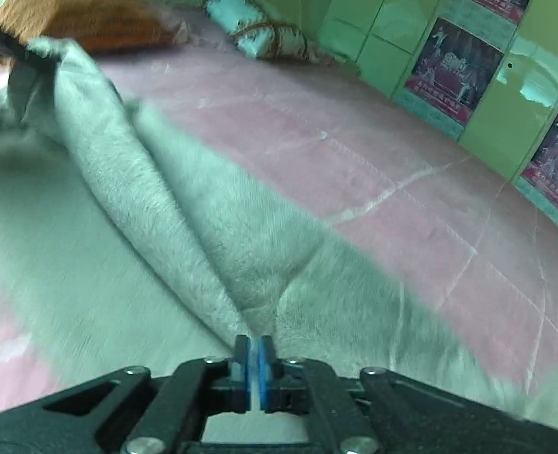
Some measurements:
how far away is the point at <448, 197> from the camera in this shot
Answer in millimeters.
624 millimeters

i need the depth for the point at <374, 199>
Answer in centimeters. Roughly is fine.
48 centimeters

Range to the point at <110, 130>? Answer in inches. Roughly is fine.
10 inches

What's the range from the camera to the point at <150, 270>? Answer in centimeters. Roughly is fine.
23 centimeters

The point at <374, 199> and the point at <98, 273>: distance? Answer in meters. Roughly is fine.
0.37 meters

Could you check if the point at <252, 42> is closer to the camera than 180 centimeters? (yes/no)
Yes

